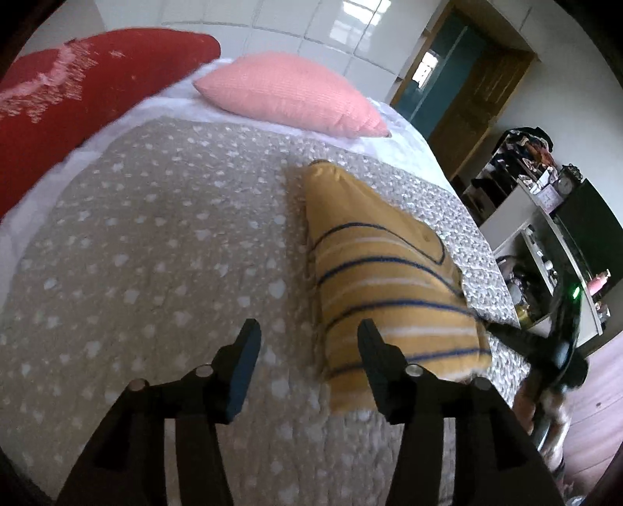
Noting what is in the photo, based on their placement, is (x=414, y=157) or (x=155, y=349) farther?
(x=414, y=157)

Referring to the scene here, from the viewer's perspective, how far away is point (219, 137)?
357 mm

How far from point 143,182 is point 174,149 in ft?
0.300

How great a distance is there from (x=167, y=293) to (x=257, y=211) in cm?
14.6

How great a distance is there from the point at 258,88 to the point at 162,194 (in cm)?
28.5

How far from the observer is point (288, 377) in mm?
182

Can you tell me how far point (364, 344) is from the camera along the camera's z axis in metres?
0.101

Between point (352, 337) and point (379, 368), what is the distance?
0.090 m

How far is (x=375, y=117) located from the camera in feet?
1.432

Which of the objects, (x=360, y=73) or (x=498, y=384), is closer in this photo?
(x=498, y=384)

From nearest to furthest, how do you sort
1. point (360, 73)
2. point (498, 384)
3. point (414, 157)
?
point (498, 384)
point (414, 157)
point (360, 73)

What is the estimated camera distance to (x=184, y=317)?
182mm

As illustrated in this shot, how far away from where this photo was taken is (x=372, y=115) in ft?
1.421

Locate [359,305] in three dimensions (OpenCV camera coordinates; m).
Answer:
(0.038, 0.034, 0.182)

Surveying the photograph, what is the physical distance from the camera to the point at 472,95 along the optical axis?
1.791 metres

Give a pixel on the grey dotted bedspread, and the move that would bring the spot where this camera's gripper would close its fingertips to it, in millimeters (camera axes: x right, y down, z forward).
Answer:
(156, 241), offset (-158, -55, 80)

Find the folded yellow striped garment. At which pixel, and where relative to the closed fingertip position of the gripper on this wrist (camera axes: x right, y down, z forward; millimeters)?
(389,280), offset (66, -19, 57)

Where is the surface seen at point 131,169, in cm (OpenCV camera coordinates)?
(-25.0, -12.9, 24.8)

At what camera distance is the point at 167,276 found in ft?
0.643
